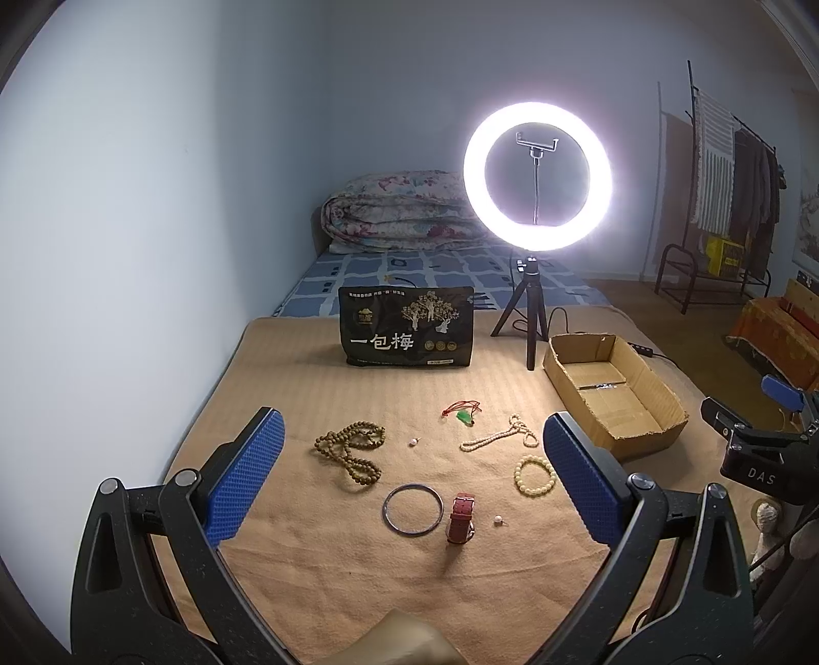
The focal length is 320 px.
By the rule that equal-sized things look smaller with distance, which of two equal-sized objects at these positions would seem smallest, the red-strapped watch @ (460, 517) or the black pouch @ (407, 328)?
The black pouch
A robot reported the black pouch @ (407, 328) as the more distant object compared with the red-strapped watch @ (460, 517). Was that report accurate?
Yes
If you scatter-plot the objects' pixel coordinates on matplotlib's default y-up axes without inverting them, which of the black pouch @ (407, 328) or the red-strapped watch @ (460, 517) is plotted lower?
The black pouch
